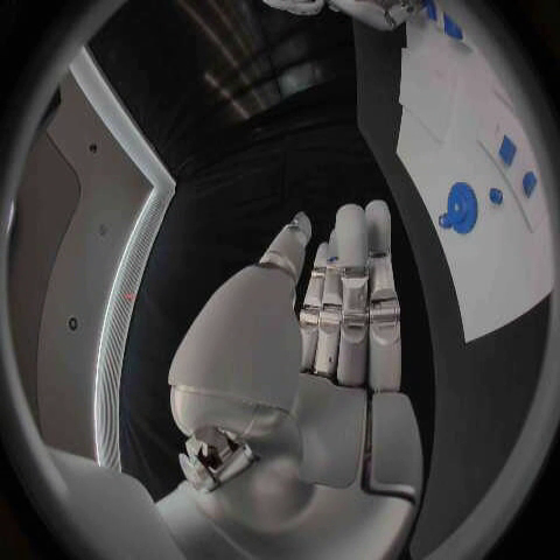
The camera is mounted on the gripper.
What's the distance to point (x=310, y=145) from the camera position in mm? 885 millimetres
quick check: point (x=156, y=187) or point (x=223, y=116) closer to cam? point (x=223, y=116)
In three-dimensional space, how far apart are point (x=223, y=116) and point (x=289, y=145) in mm? 628 millimetres
Who's farther from the camera here, point (x=410, y=282) or point (x=148, y=292)? point (x=148, y=292)
Give the depth of point (x=258, y=133) relative to the camera. Give it in mm. 1078 millimetres
